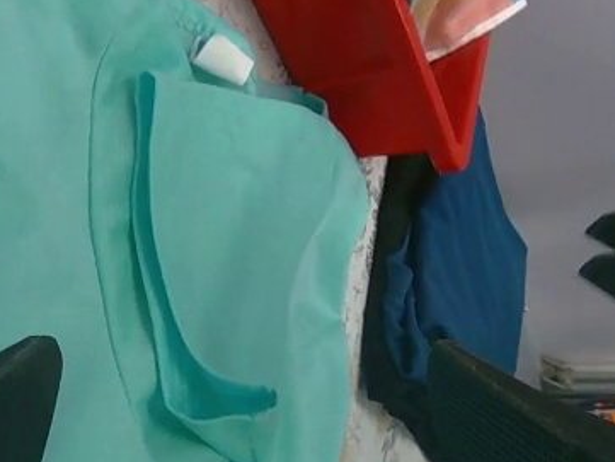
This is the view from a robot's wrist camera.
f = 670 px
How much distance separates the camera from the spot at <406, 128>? 36.6 cm
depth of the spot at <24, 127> 20.1 cm
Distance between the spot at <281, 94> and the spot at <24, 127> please 17.9 cm
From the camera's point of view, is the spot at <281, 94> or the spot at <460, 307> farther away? the spot at <460, 307>
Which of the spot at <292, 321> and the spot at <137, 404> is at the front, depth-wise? the spot at <137, 404>
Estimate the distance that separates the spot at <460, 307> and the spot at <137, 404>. 30.5 cm
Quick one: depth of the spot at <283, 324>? 31.9 cm
